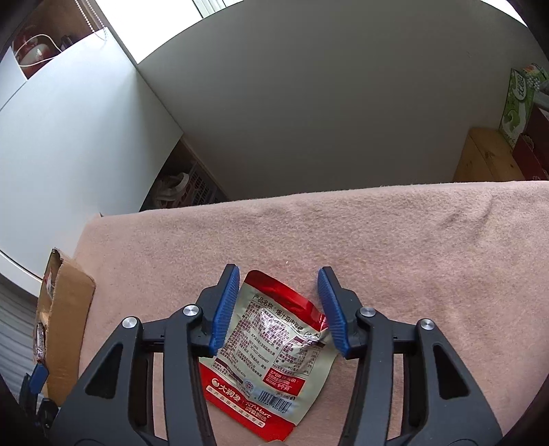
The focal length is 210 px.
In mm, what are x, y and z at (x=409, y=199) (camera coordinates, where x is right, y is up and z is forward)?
(94, 12, 126)

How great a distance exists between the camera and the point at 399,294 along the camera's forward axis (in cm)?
10.0

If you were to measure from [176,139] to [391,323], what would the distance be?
75.9 cm

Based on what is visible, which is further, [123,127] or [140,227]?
[123,127]

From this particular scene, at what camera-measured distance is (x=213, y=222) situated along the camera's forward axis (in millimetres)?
180

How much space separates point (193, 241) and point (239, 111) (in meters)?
0.51

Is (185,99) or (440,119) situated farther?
(185,99)

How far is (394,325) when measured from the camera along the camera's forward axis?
0.224ft

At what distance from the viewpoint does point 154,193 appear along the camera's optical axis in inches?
27.26

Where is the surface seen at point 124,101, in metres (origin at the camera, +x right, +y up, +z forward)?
(-0.435, 0.332, 0.421)

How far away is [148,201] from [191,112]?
0.36 m

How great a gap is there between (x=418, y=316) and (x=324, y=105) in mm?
549

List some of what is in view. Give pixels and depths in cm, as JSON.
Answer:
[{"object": "red-and-silver snack pouch", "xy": [271, 346], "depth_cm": 9.7}]

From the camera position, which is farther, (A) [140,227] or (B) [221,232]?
(A) [140,227]

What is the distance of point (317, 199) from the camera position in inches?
6.10

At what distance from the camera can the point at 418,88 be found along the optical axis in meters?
0.38

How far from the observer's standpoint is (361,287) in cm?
11.1

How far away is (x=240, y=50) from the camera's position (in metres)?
0.40
